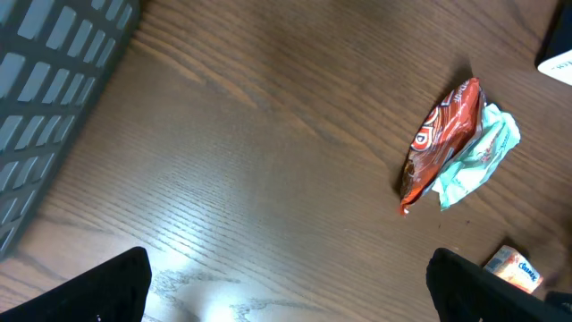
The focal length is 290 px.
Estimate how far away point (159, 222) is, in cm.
31.0
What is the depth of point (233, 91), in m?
0.31
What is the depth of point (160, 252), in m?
0.31
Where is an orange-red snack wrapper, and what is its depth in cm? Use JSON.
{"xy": [450, 131], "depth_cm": 31.1}
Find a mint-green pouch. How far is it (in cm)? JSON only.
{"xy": [466, 173], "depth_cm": 30.2}
